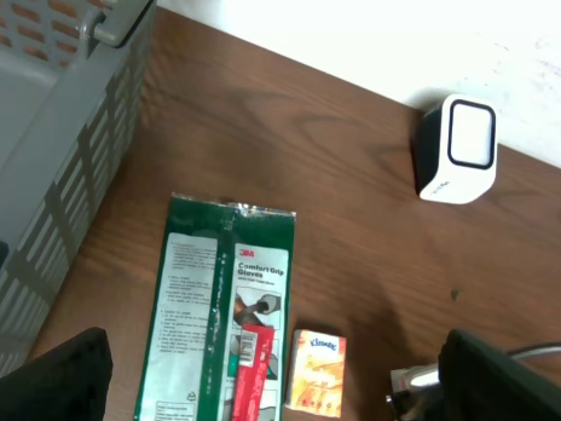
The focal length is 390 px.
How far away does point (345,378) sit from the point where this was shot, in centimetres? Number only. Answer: 41.6
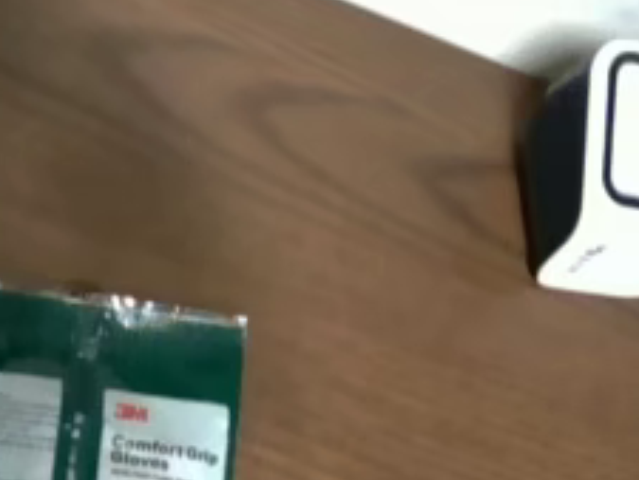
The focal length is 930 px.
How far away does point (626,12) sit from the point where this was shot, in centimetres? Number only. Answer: 57.6
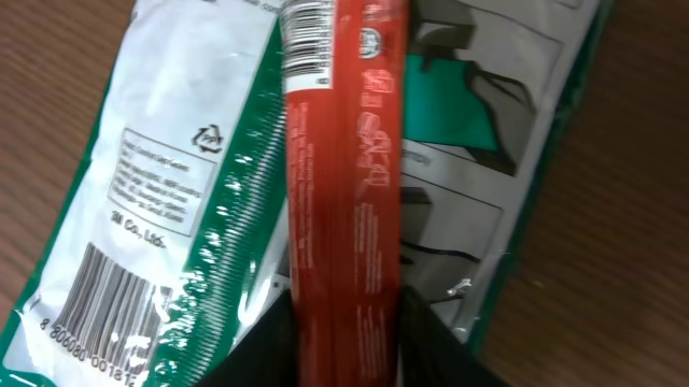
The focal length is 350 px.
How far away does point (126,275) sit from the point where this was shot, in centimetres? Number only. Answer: 10.2
